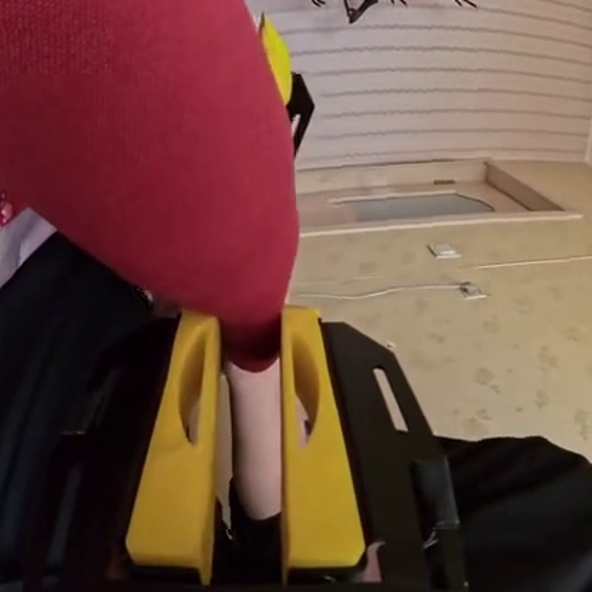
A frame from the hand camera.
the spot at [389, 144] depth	317 centimeters
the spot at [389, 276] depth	185 centimeters
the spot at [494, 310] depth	157 centimeters
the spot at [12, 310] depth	36 centimeters
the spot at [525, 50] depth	267 centimeters
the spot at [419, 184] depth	330 centimeters
